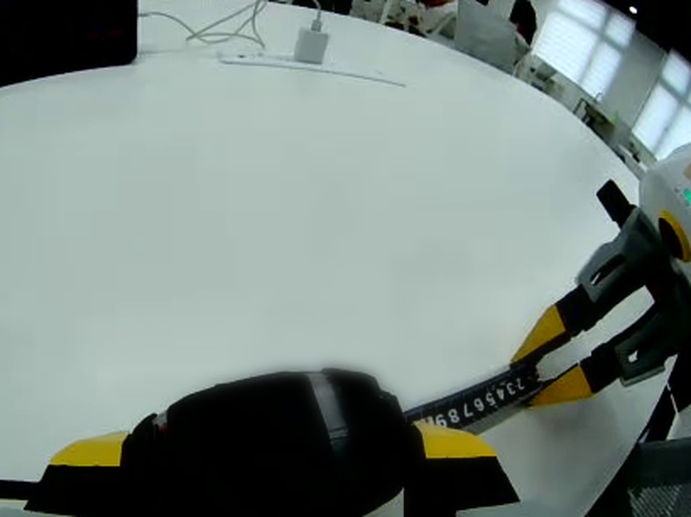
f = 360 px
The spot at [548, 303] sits twenty-nine centimetres from the camera.
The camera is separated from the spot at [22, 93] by twenty-five centimetres.
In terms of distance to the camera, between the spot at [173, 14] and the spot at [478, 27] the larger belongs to the spot at [478, 27].
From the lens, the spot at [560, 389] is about eighteen centimetres away.
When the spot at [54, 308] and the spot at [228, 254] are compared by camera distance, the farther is the spot at [228, 254].
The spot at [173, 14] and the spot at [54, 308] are seventy centimetres apart.
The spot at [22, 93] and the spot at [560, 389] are fifty-five centimetres apart.
